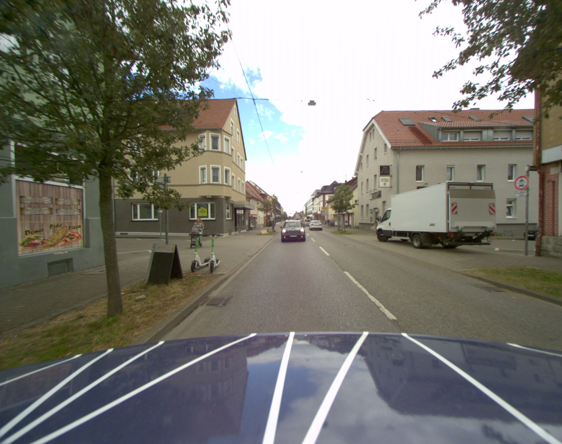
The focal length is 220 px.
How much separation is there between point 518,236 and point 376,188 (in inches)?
527

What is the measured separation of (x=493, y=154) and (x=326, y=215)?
37.9m

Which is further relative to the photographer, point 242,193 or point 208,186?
point 242,193

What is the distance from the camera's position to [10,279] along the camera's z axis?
5.36m

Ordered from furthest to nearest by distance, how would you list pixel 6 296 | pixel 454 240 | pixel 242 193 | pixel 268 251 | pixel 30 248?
pixel 242 193 > pixel 268 251 > pixel 454 240 > pixel 30 248 > pixel 6 296

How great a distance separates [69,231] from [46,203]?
996 mm

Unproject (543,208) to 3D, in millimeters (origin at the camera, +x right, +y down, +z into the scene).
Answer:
(9810, -516, 7561)

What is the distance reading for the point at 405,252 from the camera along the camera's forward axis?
34.1 feet

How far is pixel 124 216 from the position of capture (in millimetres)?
21133

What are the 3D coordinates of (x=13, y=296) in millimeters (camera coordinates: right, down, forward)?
(-5964, 1670, 5208)

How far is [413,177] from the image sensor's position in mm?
19233

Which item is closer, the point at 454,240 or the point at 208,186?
the point at 454,240

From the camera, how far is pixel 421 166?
1943cm

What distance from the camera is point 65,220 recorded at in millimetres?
6751

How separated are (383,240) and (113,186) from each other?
47.4 feet

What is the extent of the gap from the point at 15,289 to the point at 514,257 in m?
16.2

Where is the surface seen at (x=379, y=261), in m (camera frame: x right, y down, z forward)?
(4.00, 1.60, 8.53)

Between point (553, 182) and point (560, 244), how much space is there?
2.20 m

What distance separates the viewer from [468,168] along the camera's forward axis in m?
19.0

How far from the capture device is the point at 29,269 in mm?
5708

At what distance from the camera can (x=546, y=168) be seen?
7492 mm

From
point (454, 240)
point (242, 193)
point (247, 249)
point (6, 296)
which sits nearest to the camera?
point (6, 296)

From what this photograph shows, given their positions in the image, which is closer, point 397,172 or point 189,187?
point 397,172
